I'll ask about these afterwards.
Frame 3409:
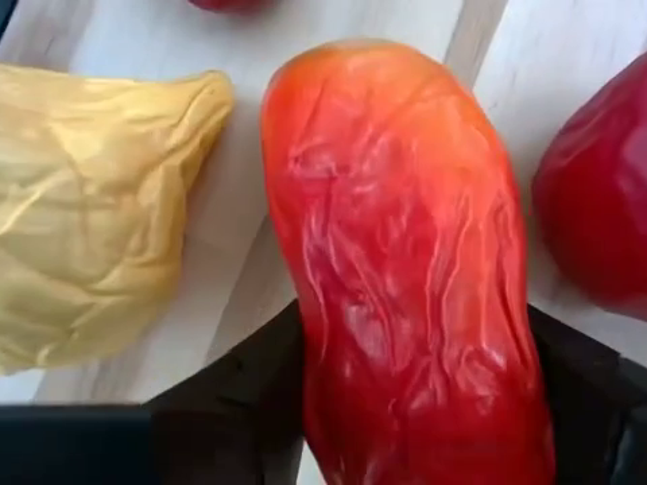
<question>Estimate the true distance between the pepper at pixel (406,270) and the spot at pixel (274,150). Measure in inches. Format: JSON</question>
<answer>{"estimate_in": 1.4}</answer>
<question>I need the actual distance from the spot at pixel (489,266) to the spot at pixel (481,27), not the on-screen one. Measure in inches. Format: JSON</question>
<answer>{"estimate_in": 3.5}</answer>
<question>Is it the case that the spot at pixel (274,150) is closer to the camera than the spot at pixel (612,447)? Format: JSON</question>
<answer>{"estimate": false}</answer>
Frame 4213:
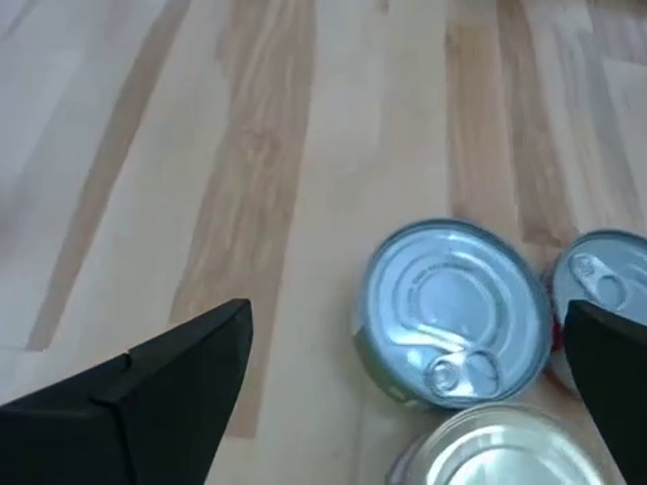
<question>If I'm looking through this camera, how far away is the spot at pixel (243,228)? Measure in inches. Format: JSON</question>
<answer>{"estimate_in": 9.0}</answer>
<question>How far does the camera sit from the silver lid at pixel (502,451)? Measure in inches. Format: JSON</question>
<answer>{"estimate_in": 6.0}</answer>
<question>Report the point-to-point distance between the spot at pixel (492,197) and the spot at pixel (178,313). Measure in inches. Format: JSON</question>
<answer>{"estimate_in": 7.2}</answer>
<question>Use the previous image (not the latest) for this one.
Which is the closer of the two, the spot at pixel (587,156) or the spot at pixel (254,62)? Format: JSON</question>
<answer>{"estimate": "spot at pixel (587,156)"}</answer>
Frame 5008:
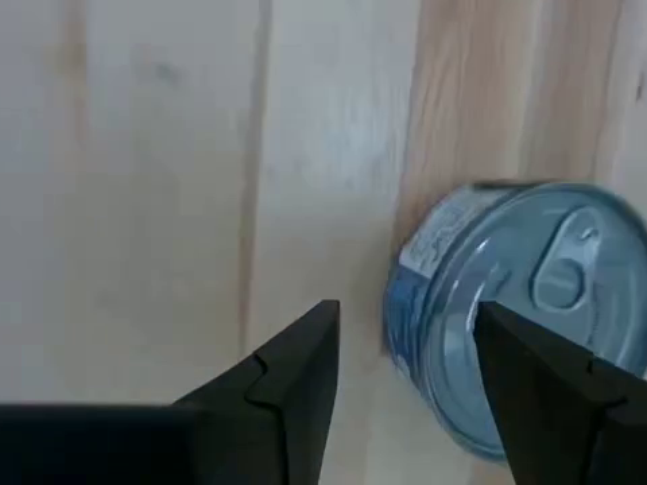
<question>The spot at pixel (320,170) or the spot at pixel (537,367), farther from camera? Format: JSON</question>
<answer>{"estimate": "spot at pixel (320,170)"}</answer>
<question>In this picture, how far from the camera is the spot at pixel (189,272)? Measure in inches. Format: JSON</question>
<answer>{"estimate_in": 5.1}</answer>
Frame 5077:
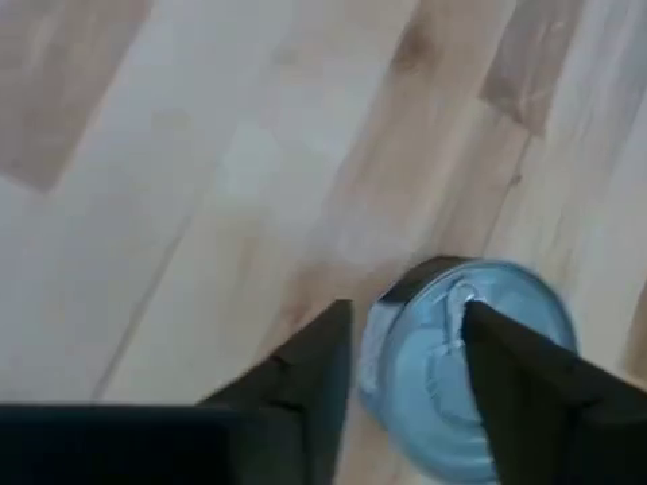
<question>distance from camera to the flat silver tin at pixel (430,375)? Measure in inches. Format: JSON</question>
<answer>{"estimate_in": 6.0}</answer>
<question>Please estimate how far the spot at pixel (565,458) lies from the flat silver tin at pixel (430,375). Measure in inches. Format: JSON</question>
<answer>{"estimate_in": 3.7}</answer>
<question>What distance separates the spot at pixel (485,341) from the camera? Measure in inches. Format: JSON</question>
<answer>{"estimate_in": 3.4}</answer>
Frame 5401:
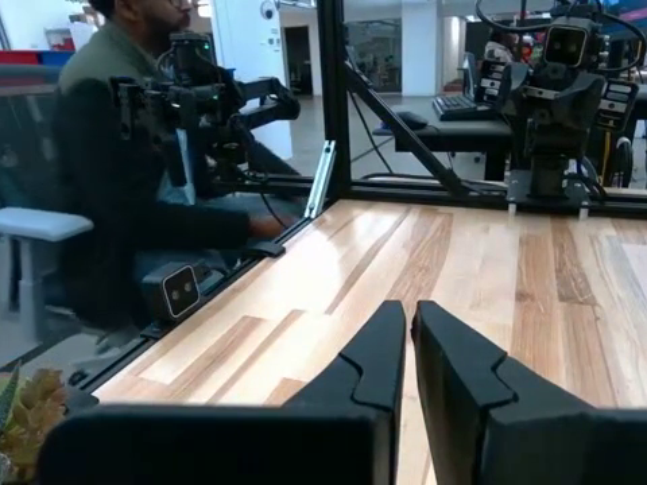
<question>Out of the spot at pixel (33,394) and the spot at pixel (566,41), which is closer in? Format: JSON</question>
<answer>{"estimate": "spot at pixel (33,394)"}</answer>
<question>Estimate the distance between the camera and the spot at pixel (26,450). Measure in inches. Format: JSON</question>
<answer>{"estimate_in": 9.2}</answer>
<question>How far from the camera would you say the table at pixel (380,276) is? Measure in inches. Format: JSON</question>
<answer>{"estimate_in": 20.6}</answer>
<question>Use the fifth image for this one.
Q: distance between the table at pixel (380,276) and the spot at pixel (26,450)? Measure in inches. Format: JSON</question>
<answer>{"estimate_in": 14.5}</answer>
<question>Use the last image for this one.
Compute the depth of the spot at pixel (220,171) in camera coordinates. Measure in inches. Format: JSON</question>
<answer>{"estimate_in": 36.1}</answer>
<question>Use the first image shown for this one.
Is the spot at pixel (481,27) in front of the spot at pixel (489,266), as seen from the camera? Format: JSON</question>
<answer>{"estimate": false}</answer>
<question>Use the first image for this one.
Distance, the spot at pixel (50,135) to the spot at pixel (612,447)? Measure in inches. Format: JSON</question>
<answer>{"estimate_in": 4.4}</answer>
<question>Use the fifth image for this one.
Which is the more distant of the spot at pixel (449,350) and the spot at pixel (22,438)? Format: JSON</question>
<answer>{"estimate": "spot at pixel (22,438)"}</answer>
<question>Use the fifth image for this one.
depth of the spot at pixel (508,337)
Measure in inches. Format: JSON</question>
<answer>{"estimate_in": 15.4}</answer>
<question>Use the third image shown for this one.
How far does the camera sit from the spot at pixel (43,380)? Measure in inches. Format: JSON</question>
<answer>{"estimate_in": 5.0}</answer>
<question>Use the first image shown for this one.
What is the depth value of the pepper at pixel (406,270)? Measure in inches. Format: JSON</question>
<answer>{"estimate_in": 2.9}</answer>
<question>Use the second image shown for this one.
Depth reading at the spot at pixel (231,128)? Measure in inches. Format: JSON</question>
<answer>{"estimate_in": 10.1}</answer>
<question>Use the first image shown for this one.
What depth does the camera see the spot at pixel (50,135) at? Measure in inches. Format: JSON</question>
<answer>{"estimate_in": 3.5}</answer>
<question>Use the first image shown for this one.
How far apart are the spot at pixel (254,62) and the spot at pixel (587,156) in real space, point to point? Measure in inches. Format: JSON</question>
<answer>{"estimate_in": 3.8}</answer>
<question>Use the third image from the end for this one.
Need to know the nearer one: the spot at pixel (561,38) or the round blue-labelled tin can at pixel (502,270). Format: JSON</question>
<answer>{"estimate": "round blue-labelled tin can at pixel (502,270)"}</answer>
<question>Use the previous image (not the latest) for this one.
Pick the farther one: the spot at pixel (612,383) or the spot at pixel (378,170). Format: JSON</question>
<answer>{"estimate": "spot at pixel (378,170)"}</answer>
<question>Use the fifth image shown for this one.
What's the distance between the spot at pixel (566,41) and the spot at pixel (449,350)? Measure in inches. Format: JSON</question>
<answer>{"estimate_in": 22.1}</answer>
